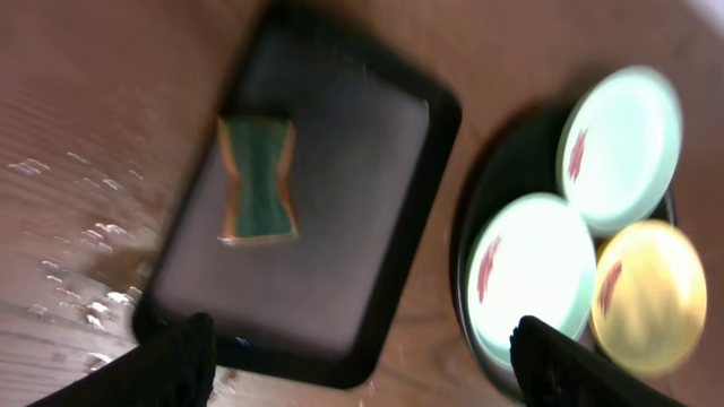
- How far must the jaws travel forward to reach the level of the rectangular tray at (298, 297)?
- ~6.9 inches
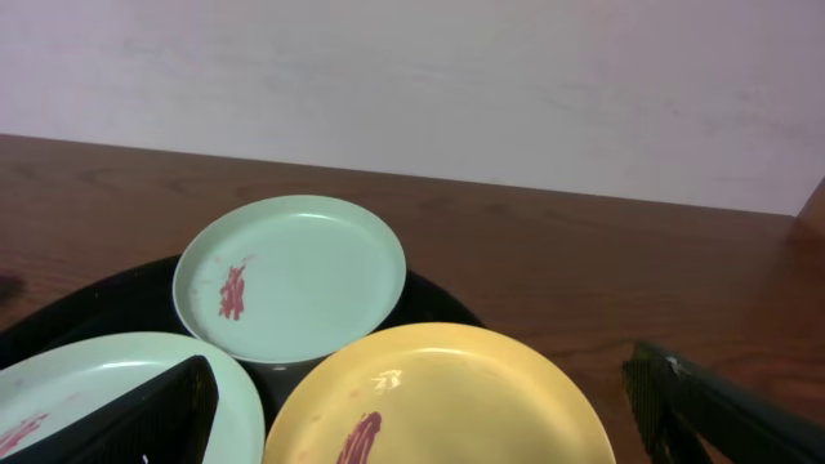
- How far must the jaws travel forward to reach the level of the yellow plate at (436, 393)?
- ~5.2 inches
